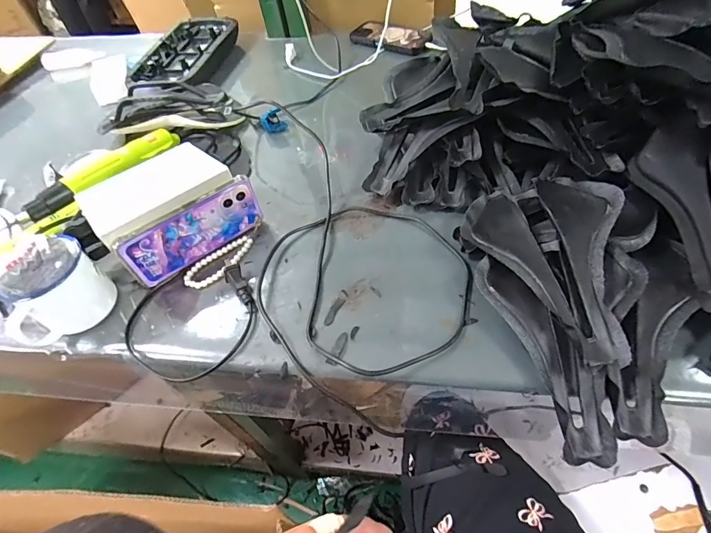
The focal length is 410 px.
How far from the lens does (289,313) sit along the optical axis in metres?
0.471

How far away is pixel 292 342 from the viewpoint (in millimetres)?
445

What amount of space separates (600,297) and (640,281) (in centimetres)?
4.4

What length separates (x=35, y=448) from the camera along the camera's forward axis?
3.567 ft

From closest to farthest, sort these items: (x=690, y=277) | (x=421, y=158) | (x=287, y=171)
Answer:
(x=690, y=277) < (x=421, y=158) < (x=287, y=171)

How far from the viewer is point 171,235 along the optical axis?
0.492m

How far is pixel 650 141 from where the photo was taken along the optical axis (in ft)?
1.428

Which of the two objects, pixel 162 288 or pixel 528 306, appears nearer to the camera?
pixel 528 306

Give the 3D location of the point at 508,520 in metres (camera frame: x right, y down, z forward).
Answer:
(0.158, 0.261, 0.409)

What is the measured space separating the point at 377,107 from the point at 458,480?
487 mm

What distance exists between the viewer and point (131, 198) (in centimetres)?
48.9

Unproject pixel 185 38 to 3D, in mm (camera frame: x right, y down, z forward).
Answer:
(-365, -493, 907)

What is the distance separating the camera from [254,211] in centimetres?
54.8

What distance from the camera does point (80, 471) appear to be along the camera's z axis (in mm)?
1236

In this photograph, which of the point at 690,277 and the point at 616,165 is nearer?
the point at 690,277

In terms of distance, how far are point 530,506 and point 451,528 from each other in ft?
0.283

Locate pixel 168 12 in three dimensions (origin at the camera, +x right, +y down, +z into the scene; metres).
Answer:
(-0.772, -1.059, 1.750)

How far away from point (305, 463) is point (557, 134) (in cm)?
92.1

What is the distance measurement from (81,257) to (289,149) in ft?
1.216

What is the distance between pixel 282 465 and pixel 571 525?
2.495 feet

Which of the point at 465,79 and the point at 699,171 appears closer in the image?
the point at 699,171

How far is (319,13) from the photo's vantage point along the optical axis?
3.106 ft

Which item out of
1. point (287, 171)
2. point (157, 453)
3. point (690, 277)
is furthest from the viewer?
point (157, 453)
